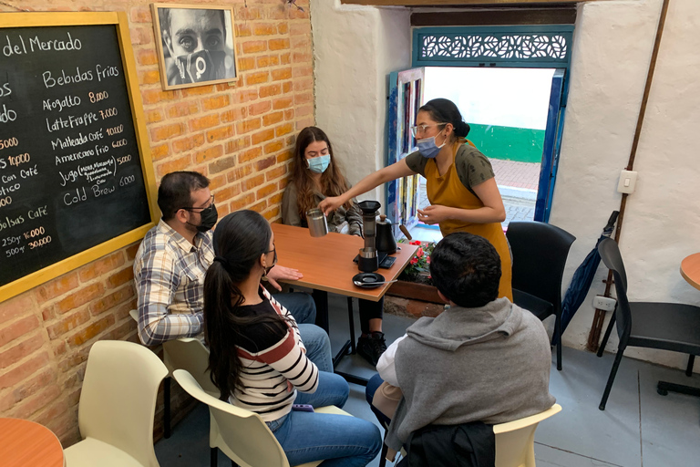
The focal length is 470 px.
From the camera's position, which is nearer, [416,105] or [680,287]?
[680,287]

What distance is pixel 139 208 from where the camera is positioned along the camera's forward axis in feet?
7.06

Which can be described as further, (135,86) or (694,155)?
(694,155)

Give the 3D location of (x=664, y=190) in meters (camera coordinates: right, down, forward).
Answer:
(1.73, -0.24, 2.61)

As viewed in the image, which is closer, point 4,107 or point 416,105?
point 4,107

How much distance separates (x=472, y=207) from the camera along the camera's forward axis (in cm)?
229

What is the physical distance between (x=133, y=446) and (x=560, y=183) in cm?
258

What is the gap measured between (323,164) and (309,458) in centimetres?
188

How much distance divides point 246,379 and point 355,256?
109cm

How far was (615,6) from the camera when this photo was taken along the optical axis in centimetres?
244

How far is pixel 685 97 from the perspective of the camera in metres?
2.43

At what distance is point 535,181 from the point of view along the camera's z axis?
6266 mm

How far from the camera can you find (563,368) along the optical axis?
2.91m

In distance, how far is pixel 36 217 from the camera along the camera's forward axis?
68.2 inches

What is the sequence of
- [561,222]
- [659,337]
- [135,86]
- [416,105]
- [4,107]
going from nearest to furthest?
1. [4,107]
2. [135,86]
3. [659,337]
4. [561,222]
5. [416,105]

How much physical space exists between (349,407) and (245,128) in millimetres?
1681

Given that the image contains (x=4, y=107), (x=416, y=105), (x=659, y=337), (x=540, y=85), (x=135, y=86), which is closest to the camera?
(x=4, y=107)

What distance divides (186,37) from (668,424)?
3100 millimetres

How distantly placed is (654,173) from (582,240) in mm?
534

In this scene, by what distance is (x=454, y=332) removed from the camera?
54.0 inches

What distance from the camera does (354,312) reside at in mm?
3520

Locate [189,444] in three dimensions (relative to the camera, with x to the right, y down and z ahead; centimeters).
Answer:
(-80, 105, 237)

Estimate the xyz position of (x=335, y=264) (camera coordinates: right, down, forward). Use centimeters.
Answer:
(-7, 16, 246)
